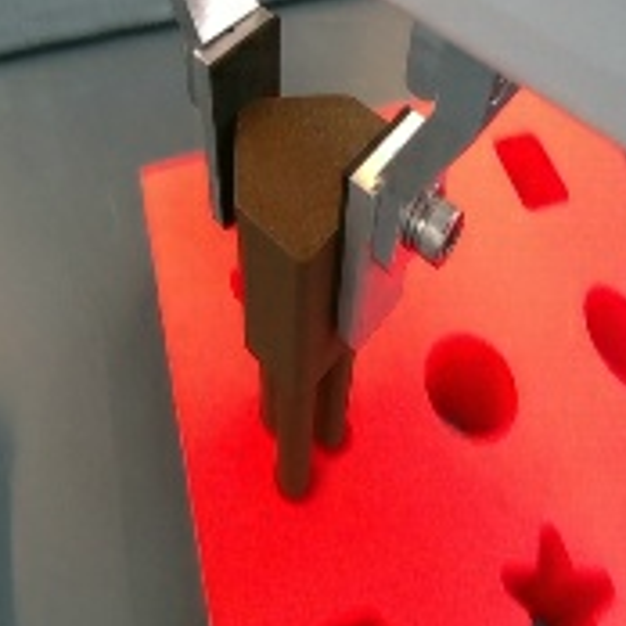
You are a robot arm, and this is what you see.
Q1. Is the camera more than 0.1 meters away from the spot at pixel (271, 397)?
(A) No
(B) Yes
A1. B

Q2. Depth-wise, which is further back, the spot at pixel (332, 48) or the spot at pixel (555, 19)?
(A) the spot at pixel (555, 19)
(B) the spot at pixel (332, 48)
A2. B

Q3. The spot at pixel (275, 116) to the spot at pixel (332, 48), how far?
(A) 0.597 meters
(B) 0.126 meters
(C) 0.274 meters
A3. C

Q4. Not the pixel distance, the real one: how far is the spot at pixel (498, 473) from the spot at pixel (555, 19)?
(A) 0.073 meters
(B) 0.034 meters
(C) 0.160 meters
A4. C

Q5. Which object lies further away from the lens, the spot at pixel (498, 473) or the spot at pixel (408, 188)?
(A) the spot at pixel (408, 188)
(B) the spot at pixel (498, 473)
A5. B

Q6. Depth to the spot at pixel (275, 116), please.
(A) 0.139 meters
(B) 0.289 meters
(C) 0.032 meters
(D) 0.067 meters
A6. A

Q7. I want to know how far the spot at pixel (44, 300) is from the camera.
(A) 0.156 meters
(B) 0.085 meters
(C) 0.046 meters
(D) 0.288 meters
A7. D

